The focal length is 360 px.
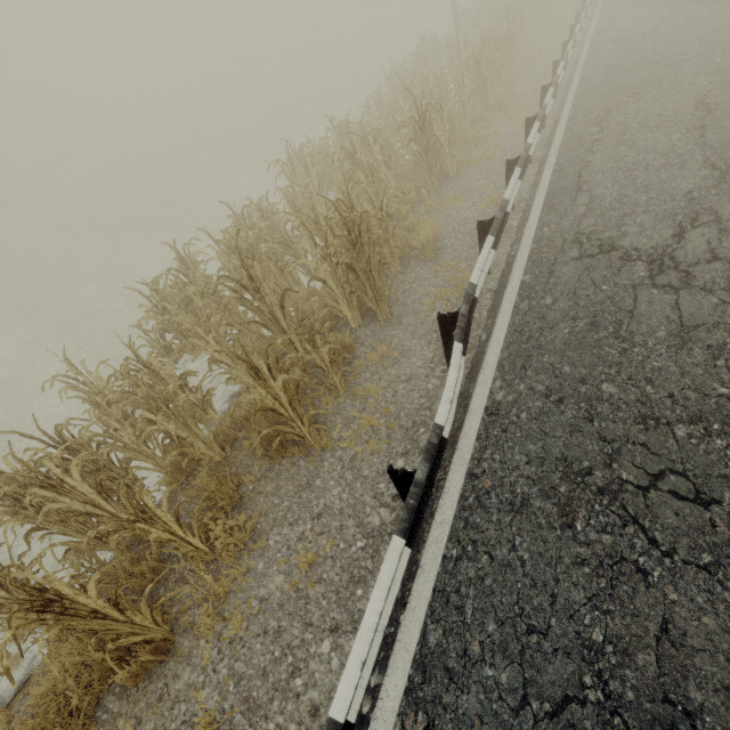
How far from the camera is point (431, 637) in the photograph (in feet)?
9.16

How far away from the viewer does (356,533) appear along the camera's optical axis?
3.67 meters

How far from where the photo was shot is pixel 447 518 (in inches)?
132

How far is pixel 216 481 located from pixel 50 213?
34.1 meters

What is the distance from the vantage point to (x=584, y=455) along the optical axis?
10.8 feet

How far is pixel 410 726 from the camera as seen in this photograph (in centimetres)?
250

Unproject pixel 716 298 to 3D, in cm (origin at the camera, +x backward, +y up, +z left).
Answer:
(-396, 72, -381)

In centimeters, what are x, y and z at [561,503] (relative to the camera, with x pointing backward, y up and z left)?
(-310, -118, -167)

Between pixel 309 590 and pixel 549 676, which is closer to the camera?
pixel 549 676

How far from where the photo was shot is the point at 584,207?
595cm

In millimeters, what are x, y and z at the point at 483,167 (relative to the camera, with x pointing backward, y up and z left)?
(-8664, 4698, -2802)

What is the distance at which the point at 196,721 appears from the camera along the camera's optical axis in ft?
9.55

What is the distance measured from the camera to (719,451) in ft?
9.77

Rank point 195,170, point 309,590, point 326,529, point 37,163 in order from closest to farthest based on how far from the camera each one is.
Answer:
point 309,590 → point 326,529 → point 195,170 → point 37,163

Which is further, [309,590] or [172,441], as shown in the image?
[172,441]

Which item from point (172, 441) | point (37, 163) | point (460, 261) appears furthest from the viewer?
point (37, 163)

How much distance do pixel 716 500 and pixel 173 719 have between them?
471 cm

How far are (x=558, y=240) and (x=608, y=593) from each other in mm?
4805

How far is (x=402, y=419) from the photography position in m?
4.45
